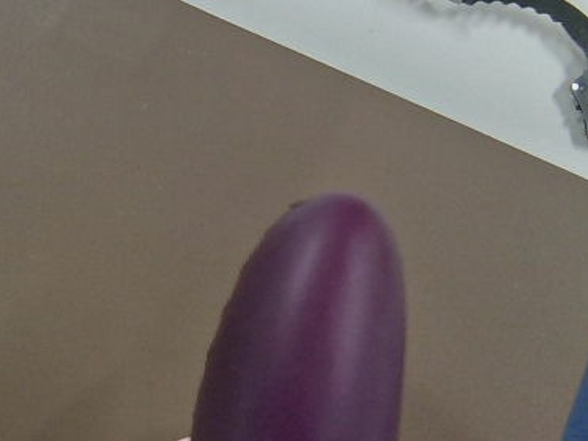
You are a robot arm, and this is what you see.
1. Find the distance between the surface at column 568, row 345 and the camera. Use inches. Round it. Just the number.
10
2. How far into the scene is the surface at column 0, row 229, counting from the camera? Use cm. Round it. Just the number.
25
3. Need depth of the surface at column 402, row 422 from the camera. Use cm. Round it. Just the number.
25
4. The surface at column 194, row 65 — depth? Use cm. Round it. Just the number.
28
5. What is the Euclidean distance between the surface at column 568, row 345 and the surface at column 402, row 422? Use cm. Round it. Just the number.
6
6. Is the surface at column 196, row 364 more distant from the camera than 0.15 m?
Yes.
